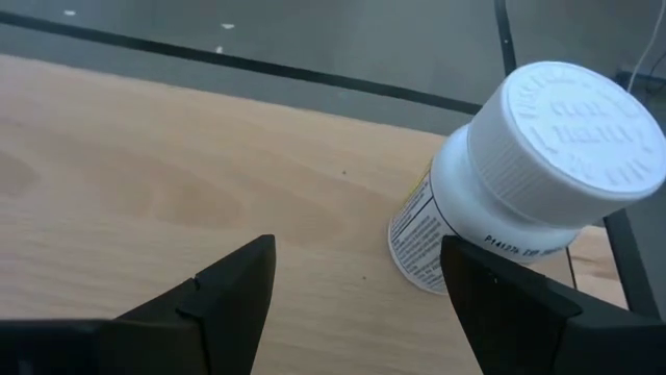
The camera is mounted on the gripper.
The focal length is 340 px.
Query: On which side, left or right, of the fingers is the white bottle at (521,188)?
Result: right
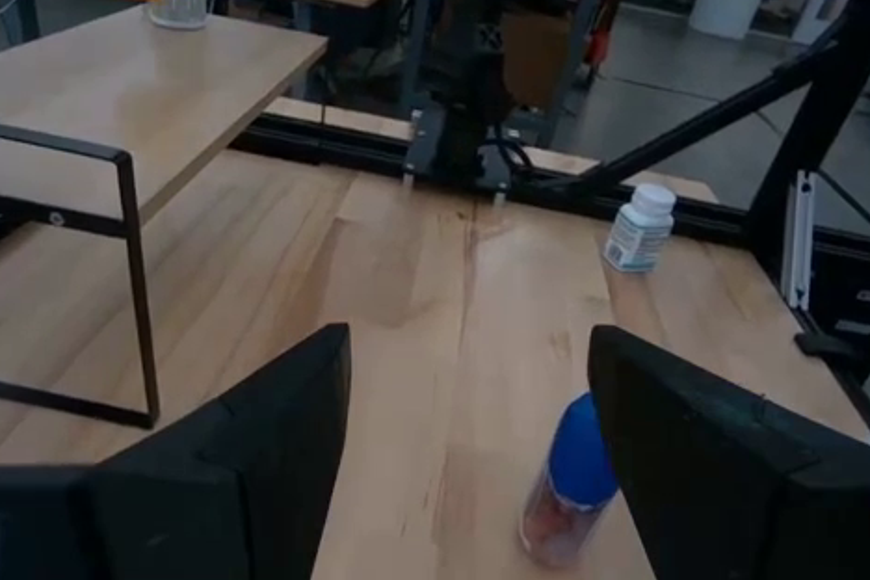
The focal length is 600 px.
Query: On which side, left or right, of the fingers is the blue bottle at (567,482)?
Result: right
